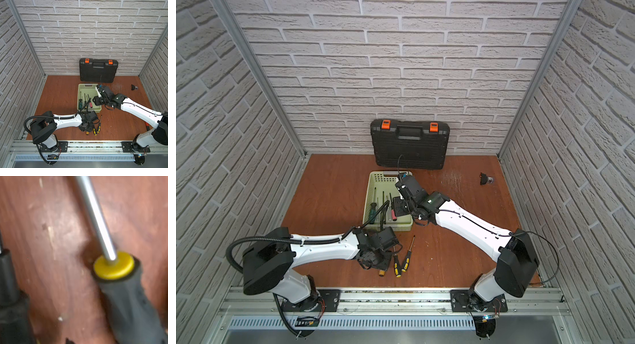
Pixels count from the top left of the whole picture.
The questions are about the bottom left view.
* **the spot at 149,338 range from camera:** 9.9 centimetres
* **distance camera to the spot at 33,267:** 8.3 centimetres
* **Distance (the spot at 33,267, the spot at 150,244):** 5.2 centimetres
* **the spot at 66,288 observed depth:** 9.4 centimetres
